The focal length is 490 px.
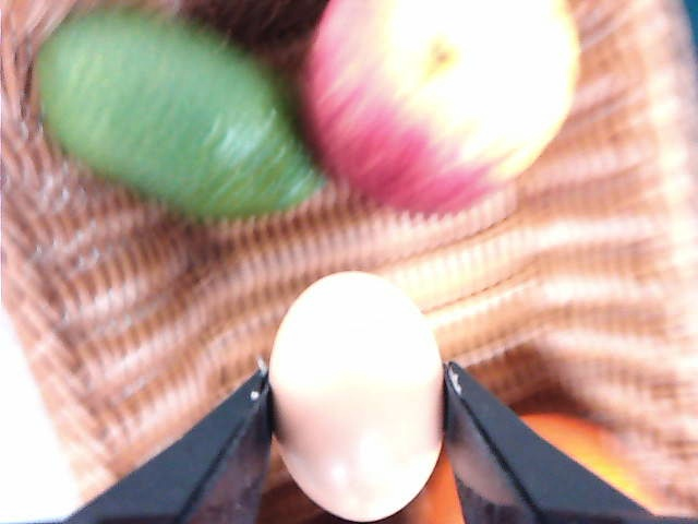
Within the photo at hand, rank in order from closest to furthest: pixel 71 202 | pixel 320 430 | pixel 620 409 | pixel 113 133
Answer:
pixel 320 430 → pixel 113 133 → pixel 71 202 → pixel 620 409

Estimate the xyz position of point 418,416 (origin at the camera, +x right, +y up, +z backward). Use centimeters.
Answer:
(1.2, -3.5, -11.2)

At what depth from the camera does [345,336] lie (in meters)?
0.110

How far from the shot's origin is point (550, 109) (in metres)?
0.125

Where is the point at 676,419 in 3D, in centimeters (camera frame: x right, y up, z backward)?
(10.2, -5.1, -16.1)

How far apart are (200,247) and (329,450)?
107mm

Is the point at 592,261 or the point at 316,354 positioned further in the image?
the point at 592,261

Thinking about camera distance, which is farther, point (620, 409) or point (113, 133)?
point (620, 409)

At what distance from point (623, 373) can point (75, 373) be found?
17.5 cm

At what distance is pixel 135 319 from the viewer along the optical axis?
16.7cm

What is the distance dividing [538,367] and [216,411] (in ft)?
0.479

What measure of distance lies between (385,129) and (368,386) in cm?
6.0

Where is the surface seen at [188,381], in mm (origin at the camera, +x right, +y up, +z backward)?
(-64, -44, -182)

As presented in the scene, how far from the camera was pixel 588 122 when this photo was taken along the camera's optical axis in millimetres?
155

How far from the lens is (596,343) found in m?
0.179

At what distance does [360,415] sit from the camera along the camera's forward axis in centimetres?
10.7

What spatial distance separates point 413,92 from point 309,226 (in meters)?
0.084

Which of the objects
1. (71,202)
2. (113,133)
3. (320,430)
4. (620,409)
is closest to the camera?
(320,430)

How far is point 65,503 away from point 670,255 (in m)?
0.244

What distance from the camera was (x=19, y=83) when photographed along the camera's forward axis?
141mm

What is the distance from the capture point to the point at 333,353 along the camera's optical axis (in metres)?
0.109

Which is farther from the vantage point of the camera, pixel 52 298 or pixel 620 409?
pixel 620 409

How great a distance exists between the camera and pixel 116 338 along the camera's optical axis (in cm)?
15.8
